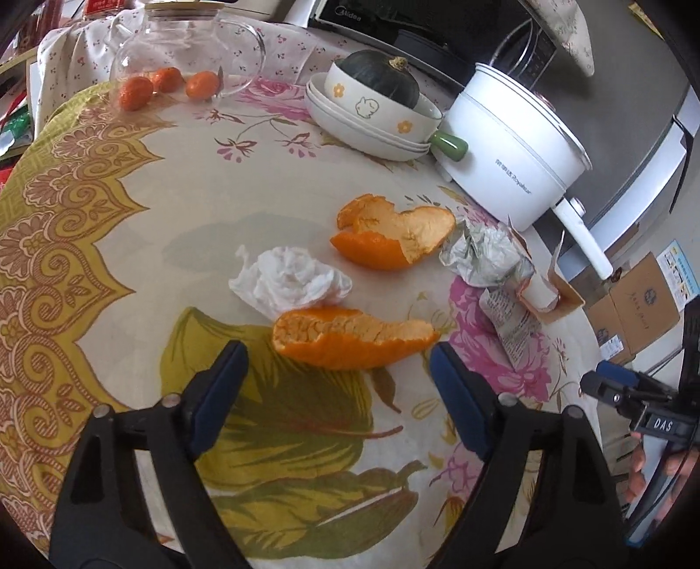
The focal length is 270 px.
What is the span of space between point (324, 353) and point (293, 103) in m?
0.33

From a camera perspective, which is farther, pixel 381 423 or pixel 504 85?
pixel 504 85

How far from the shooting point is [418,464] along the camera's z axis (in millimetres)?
114

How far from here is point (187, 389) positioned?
73 mm

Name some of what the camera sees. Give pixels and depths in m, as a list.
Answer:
- floral tablecloth (131, 262): 0.114 m

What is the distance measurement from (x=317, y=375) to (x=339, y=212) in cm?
11.1

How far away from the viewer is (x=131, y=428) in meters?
0.05

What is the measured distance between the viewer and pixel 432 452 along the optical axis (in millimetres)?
120

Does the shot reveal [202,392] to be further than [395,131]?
No

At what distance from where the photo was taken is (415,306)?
0.585ft

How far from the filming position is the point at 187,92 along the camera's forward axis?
0.21 meters

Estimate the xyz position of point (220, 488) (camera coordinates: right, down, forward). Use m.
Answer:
(-0.048, 0.087, 0.076)

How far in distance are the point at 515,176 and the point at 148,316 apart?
37.7 centimetres

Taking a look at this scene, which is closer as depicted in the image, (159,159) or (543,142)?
(159,159)

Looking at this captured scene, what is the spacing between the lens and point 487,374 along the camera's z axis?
0.552 feet

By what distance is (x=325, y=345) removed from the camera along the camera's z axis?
107 millimetres

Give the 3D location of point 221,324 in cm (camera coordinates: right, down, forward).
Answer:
(-5.6, 2.4, 12.0)

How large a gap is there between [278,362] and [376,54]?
307 mm
